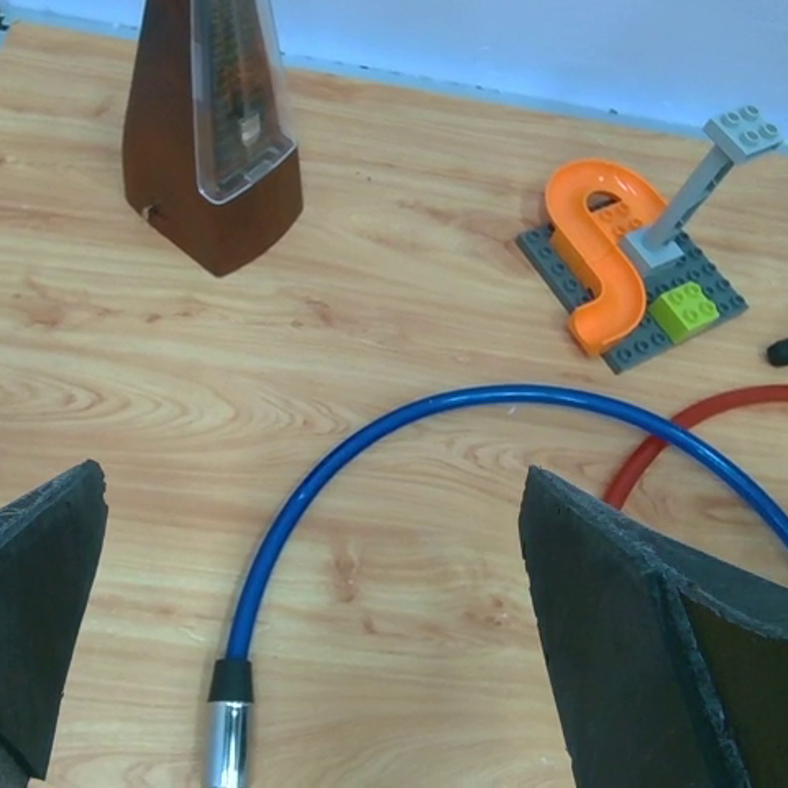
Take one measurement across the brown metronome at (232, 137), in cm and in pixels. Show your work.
Actual span ≈ 11.1 cm
Opposite edges: (123, 137), (294, 137)
Apparent span = 294 - 123 = 171 px
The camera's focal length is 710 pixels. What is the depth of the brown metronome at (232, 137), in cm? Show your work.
Depth = focal length × actual span / apparent span = 710 × 11.1 / 171 = 46.1 cm
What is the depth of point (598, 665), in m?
0.11
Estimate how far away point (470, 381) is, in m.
0.48
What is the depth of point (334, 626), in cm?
39.9
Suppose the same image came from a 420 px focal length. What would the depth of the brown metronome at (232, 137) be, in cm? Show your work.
Depth = focal length × actual span / apparent span = 420 × 11.1 / 171 = 27.3 cm
